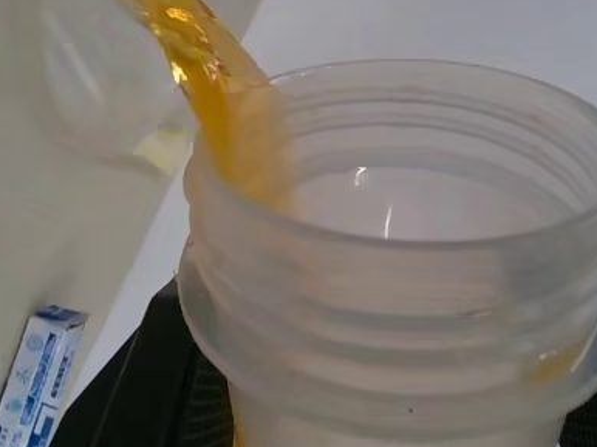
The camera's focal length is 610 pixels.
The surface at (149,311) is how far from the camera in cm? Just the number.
7
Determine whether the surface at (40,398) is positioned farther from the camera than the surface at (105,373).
yes
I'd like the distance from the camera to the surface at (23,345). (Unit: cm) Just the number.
46
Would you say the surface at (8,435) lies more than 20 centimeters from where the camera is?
yes
